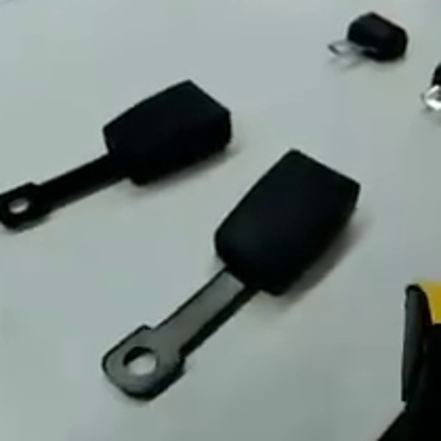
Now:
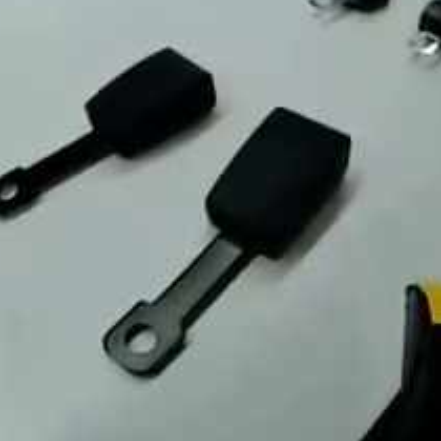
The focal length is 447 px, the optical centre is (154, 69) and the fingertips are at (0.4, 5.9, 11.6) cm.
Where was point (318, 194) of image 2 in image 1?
[323, 236]
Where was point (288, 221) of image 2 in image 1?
[293, 261]
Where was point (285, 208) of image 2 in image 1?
[291, 247]
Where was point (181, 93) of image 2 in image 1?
[198, 126]
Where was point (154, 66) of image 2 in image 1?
[174, 97]
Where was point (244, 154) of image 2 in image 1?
[256, 192]
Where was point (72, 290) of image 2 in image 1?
[75, 309]
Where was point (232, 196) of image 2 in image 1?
[240, 232]
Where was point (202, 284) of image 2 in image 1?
[204, 315]
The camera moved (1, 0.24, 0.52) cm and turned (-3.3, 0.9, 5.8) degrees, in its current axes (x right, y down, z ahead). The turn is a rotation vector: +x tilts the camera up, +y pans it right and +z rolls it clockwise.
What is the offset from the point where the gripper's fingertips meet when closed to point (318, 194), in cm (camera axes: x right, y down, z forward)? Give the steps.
Same point in image 1: (323, 236)
Lens distortion: too large to triangulate
Depth ~ 20.4 cm
Right of the camera ~ 8.1 cm
Down from the camera ~ 6.1 cm
From the fingertips = (right, down, depth) - fingertips = (8.1, 6.1, 20.4) - (0.4, 5.9, 11.6) = (7.7, 0.2, 8.8) cm
Between the fingers? no
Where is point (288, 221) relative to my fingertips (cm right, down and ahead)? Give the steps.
Same point in image 1: (293, 261)
Lens distortion: too large to triangulate
Depth ~ 19.5 cm
Right of the camera ~ 6.3 cm
Down from the camera ~ 7.1 cm
From the fingertips = (right, down, depth) - fingertips = (6.3, 7.1, 19.5) - (0.4, 5.9, 11.6) = (5.9, 1.2, 7.9) cm
Between the fingers? no
